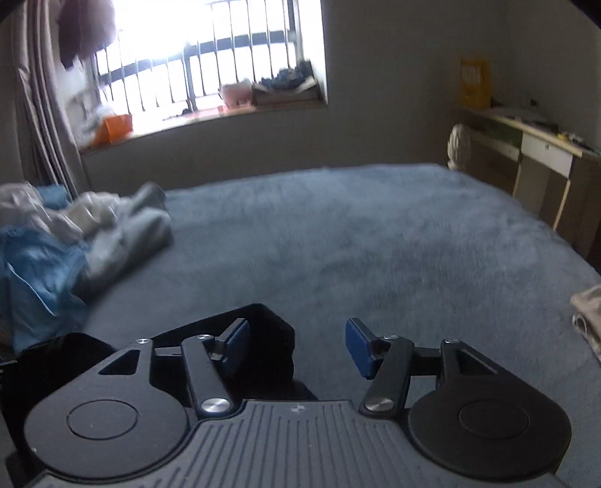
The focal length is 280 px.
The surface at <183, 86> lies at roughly 1.37 m from the camera.
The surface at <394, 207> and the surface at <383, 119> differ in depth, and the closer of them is the surface at <394, 207>.
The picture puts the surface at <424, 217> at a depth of 0.46 m.
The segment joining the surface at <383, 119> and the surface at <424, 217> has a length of 0.97 m.
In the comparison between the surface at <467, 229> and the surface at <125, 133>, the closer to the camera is the surface at <467, 229>.
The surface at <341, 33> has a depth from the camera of 0.99 m.
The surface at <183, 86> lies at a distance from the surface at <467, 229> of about 1.75 m.
